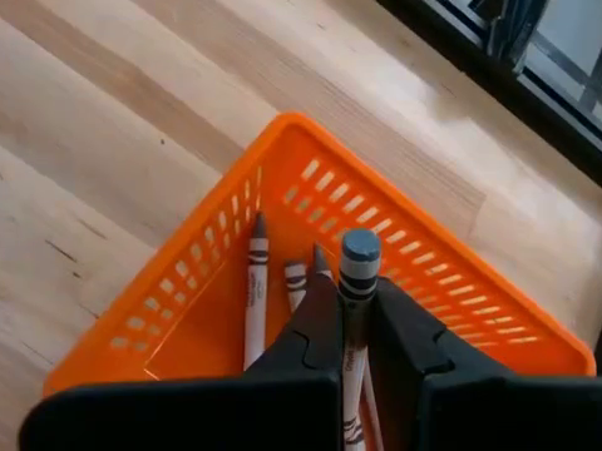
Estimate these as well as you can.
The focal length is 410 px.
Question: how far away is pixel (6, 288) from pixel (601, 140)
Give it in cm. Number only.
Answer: 31.3

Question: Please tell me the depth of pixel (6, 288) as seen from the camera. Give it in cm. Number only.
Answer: 15.6

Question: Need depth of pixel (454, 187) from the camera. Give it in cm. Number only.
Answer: 21.8

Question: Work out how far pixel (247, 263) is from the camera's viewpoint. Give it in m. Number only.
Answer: 0.178

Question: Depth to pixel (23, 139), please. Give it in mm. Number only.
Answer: 169

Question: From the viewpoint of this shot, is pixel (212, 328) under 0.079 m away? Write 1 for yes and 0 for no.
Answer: 0

